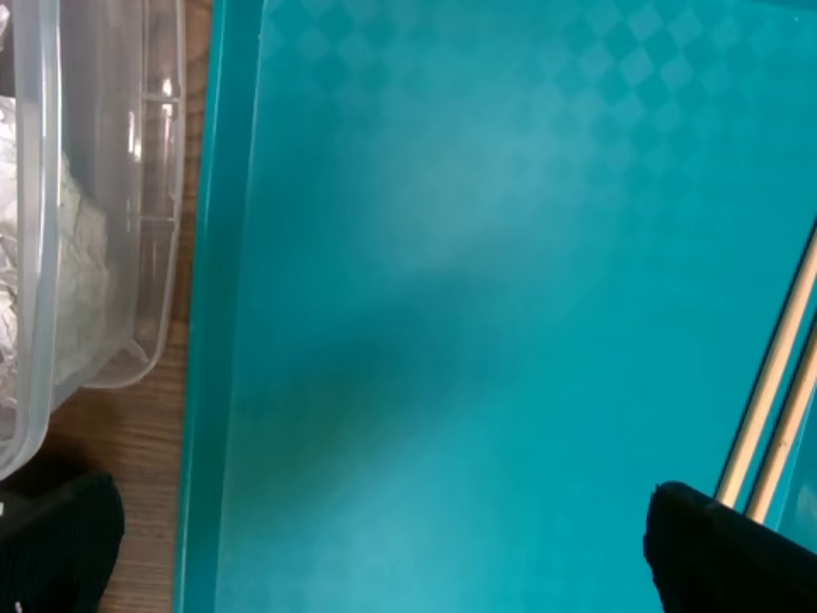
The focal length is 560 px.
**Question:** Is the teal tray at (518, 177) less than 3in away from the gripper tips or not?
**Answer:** No

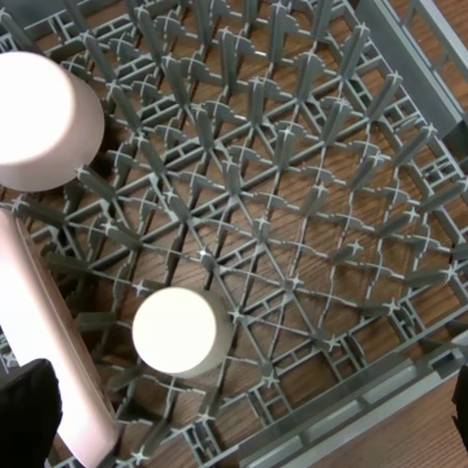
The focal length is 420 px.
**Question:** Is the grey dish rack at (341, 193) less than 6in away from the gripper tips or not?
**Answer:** No

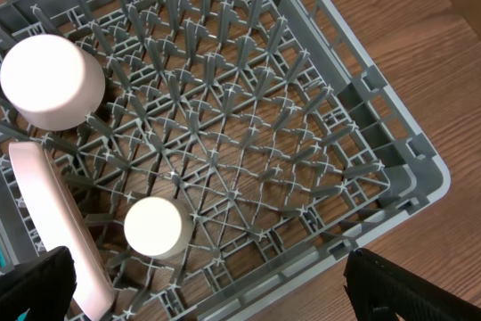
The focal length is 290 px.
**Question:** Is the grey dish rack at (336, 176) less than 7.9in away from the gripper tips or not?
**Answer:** No

